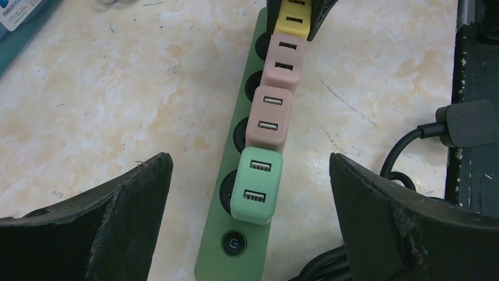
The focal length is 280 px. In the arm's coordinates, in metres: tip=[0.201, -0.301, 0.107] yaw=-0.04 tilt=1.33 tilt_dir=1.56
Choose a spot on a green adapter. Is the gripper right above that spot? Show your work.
Green adapter: at (261, 162)
Where the gripper would land: (252, 170)
Error right in the picture ≈ 0.005 m
Error up in the picture ≈ 0.005 m
Picture right, in the arm's axes = (cos(yaw), sin(yaw)) = (cos(-0.04), sin(-0.04)) = (0.999, -0.040)
Picture up, in the arm's axes = (-sin(yaw), cos(yaw)) = (0.040, 0.999)
Move = error right · picture right + error up · picture up = 0.005 · (0.999, -0.040) + 0.005 · (0.040, 0.999) = (0.005, 0.005) m
New position = tip + move = (0.201, -0.301) + (0.005, 0.005) = (0.206, -0.296) m
Length of the move = √(0.005² + 0.005²) = 0.007 m
Lined up (within 0.02 m)? 0.007 < 0.02, so yes
